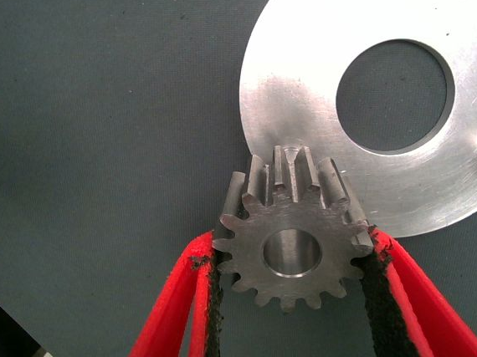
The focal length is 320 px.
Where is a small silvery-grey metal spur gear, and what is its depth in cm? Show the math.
Position in the image: (306, 244)
Edges: (251, 158), (321, 302)
Apparent size = √((321 - 251)² + (302 - 158)²) = 160 px
Physical size ≈ 4.6 cm
Distance from the camera = focal length × physical size / apparent size = 320 × 4.6 / 160 = 9.2 cm
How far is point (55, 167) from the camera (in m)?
0.170
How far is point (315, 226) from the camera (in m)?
0.079
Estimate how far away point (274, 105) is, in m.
0.142
